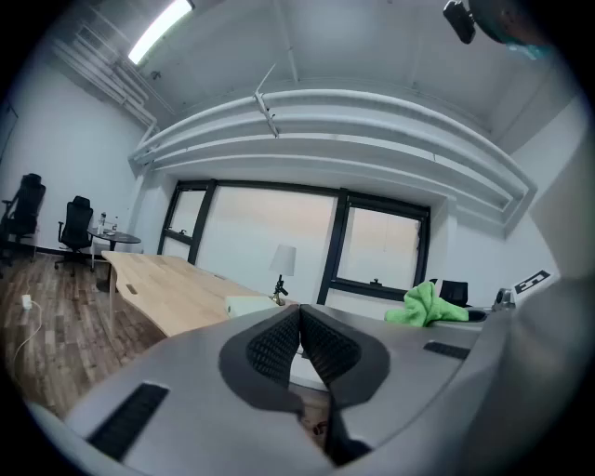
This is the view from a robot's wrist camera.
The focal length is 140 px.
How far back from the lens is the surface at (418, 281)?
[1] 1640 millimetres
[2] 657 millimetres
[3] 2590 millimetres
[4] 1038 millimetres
[4]
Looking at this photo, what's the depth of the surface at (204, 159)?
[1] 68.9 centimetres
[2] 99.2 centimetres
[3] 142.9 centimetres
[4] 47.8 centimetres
[3]
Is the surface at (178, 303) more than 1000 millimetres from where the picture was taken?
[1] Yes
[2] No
[2]
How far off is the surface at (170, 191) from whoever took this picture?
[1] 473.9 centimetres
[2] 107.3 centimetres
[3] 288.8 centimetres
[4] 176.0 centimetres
[4]
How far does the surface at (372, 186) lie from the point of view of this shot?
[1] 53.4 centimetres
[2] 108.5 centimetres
[2]
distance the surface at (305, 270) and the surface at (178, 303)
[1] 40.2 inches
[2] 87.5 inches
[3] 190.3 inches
[1]
